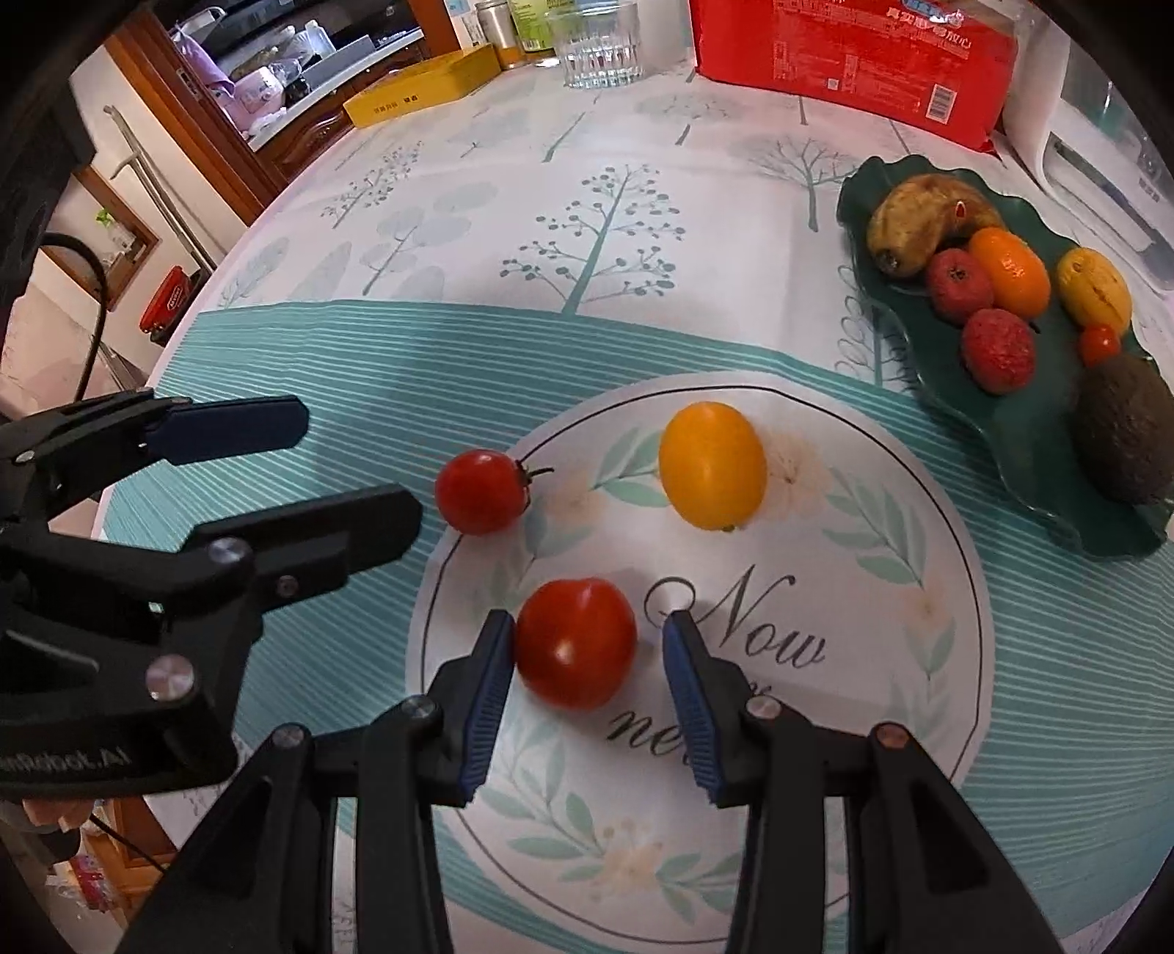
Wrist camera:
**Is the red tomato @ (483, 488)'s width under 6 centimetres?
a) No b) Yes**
b)

